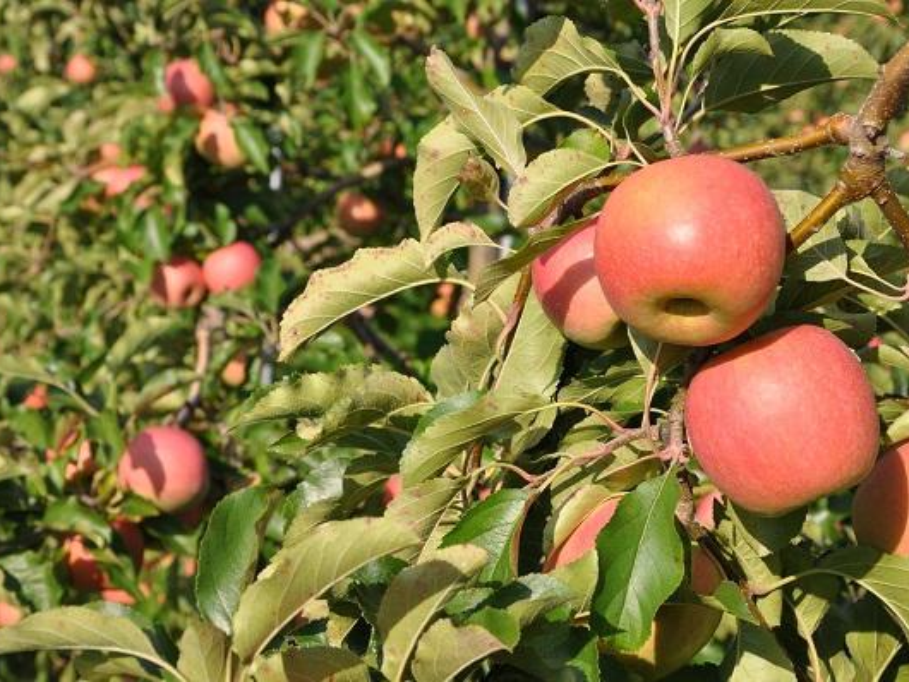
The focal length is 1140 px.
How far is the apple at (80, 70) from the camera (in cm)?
373.6
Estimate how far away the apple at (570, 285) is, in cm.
102.5
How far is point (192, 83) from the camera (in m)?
2.795
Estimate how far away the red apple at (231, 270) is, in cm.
267.2
